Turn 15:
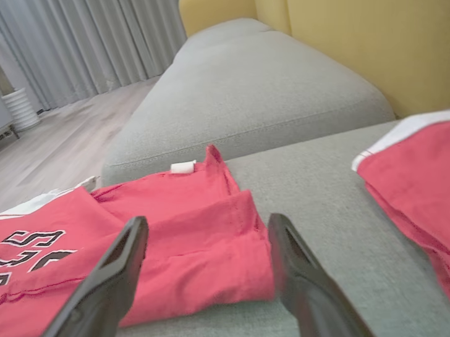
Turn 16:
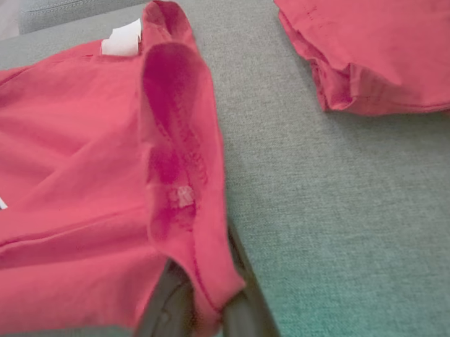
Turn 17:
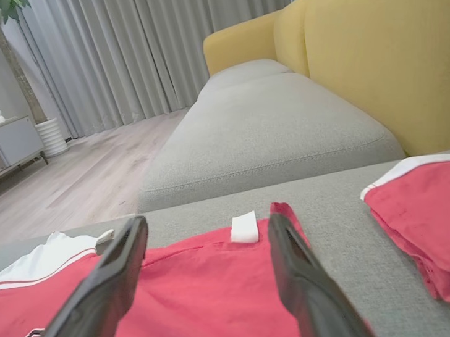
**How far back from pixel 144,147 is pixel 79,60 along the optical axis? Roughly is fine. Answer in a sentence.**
The camera's distance to pixel 79,60 is greater than its distance to pixel 144,147 by 1.16 m.

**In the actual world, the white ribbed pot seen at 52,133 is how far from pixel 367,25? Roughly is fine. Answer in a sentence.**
A straight line from the white ribbed pot seen at 52,133 to pixel 367,25 would be 3.17 m long.

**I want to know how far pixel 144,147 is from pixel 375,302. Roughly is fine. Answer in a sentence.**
distance from pixel 144,147 to pixel 375,302 is roughly 2.37 m

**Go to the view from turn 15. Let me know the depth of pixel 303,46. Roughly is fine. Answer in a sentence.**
Seen from the camera, pixel 303,46 lies at a depth of 0.95 m.

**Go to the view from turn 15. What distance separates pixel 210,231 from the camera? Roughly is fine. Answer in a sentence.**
The depth of pixel 210,231 is 0.21 m.

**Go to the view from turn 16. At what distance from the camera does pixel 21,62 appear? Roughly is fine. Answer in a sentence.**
Relative to the camera, pixel 21,62 sits at a depth of 0.27 m.

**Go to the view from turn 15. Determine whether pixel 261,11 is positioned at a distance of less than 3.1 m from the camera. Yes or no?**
Yes.

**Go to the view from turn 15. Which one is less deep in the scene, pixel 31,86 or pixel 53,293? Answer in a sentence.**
Looking at pixel 31,86 and pixel 53,293, the camera sits closer to pixel 53,293.

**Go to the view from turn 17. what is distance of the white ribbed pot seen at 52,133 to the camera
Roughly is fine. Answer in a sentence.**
The white ribbed pot seen at 52,133 sits 3.10 m from the camera.

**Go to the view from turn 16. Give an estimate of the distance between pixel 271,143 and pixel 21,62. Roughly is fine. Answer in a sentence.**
The direct distance between pixel 271,143 and pixel 21,62 works out to 0.25 m.

